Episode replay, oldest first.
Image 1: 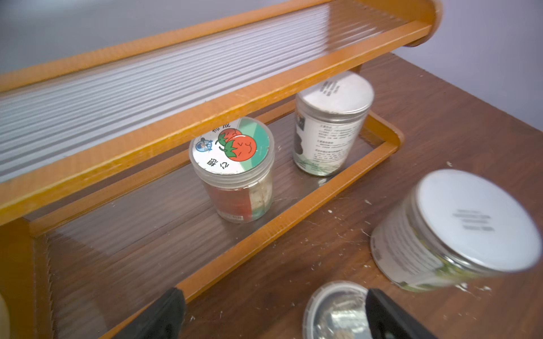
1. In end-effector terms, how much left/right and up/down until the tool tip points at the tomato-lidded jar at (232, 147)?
3.9 centimeters to the left / 3.3 centimeters up
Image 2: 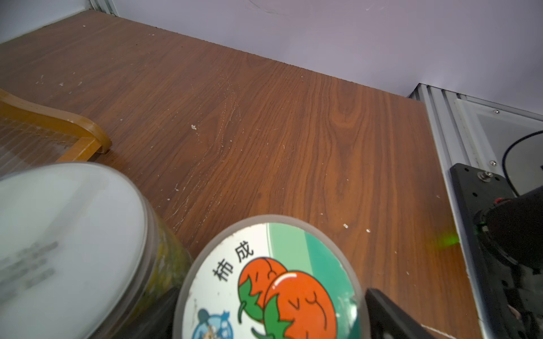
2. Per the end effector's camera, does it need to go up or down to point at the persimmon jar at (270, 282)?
up
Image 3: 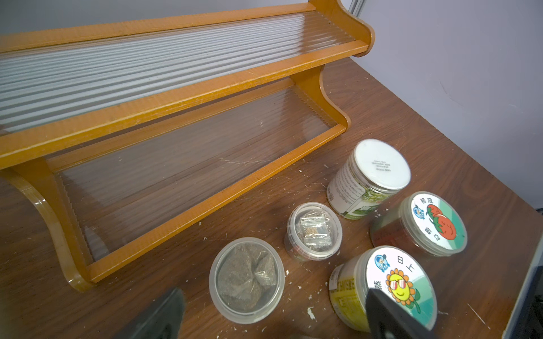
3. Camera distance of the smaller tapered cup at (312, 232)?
24.1 centimeters
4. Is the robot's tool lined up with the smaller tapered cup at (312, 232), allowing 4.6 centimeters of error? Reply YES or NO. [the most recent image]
NO
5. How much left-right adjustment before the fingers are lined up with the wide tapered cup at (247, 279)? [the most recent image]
2.6 centimeters to the left
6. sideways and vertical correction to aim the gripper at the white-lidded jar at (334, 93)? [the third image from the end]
7.0 centimeters to the right / 7.6 centimeters up
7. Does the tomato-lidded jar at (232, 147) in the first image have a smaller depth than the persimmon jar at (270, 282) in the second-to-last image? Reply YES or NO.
NO
